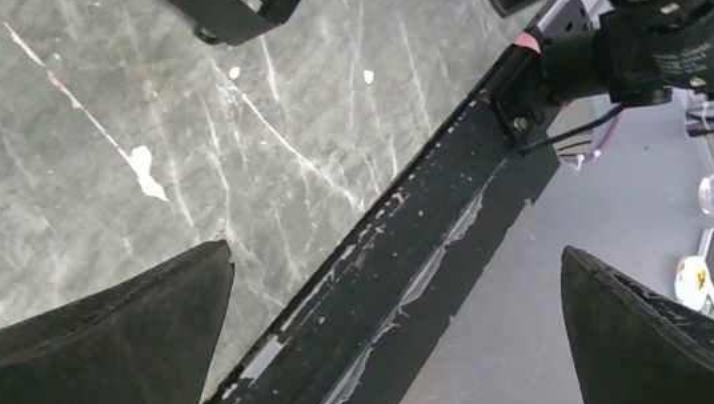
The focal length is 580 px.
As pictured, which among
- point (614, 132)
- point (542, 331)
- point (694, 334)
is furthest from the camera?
point (614, 132)

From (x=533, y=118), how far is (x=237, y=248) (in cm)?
31.6

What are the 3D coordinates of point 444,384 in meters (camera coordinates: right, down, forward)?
(0.072, 0.148, 0.464)

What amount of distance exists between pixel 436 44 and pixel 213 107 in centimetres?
20.6

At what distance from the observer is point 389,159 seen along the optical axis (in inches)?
17.31

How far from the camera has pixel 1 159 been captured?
293mm

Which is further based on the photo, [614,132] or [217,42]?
[614,132]

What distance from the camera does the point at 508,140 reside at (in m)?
0.523

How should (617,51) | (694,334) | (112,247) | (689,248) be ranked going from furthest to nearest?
(689,248) > (617,51) > (112,247) > (694,334)

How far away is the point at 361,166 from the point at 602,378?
0.323m

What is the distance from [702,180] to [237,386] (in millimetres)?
745

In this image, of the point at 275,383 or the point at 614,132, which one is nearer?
the point at 275,383

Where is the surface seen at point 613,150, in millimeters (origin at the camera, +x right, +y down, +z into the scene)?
(300, -61, 642)

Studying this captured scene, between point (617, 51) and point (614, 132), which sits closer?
point (617, 51)

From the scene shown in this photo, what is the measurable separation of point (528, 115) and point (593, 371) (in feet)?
1.463

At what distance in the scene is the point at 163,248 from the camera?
338mm

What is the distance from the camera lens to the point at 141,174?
33.1 centimetres

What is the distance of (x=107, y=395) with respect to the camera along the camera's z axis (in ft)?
0.314

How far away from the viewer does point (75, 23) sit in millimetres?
313

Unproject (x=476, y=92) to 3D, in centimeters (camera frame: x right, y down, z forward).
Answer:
(10.7, -9.8, 50.5)

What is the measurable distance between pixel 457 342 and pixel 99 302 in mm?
403

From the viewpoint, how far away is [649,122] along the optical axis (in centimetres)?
70.2

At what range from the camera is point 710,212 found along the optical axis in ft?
2.665
